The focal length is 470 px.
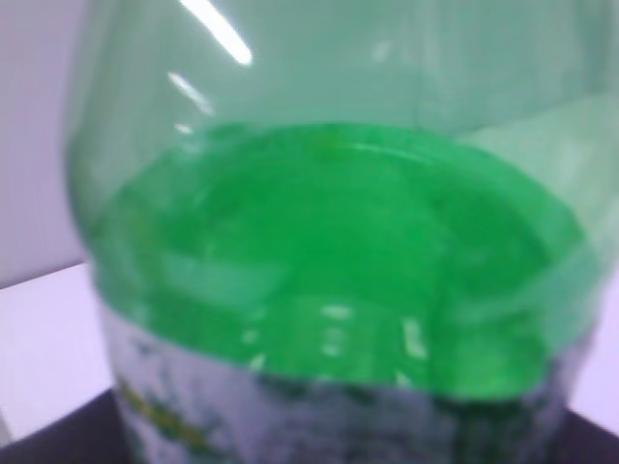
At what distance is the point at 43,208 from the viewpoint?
0.305 m

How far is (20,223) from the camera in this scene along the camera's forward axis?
300 millimetres

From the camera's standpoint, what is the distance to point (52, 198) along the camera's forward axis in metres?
0.308

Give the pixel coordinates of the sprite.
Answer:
(330, 252)

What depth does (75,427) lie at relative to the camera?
68 mm

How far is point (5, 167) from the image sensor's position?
0.282 metres

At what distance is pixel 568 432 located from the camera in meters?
0.069

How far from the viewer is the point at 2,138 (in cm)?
27.5
